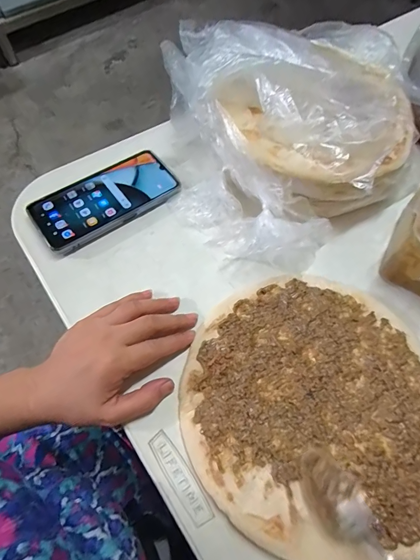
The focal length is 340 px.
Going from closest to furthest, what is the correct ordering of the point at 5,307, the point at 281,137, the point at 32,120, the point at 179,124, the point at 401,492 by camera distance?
the point at 401,492, the point at 281,137, the point at 179,124, the point at 5,307, the point at 32,120

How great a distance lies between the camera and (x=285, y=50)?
0.413 m

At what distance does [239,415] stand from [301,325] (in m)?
0.107

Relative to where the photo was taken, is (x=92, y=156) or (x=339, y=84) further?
(x=92, y=156)

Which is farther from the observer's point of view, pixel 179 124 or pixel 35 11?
pixel 35 11

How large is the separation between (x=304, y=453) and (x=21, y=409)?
239 millimetres

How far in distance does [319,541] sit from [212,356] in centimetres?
16.0

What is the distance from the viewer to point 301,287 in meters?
0.368

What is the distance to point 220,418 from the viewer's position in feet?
1.003

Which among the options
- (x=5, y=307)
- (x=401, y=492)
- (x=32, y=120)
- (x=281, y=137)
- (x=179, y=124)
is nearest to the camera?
(x=401, y=492)

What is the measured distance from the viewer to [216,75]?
367mm

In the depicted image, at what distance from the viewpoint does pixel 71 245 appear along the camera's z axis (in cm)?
37.1

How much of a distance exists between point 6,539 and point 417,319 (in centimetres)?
39.1

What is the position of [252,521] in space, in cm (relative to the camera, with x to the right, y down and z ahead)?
(3.3, 18.4, 26.8)

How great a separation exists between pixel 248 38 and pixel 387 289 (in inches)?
13.46

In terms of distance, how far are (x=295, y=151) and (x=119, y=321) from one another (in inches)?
10.06

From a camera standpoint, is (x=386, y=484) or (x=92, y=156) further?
(x=92, y=156)

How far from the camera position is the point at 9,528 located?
21.5 centimetres

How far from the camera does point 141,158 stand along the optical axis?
43.4 centimetres

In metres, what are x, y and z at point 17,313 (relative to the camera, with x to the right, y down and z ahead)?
(-0.634, 0.109, 1.132)

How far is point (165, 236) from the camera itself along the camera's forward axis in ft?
1.308

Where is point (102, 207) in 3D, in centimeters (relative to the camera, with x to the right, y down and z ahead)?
(-12.5, -8.4, 39.6)

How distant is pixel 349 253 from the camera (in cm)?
40.8
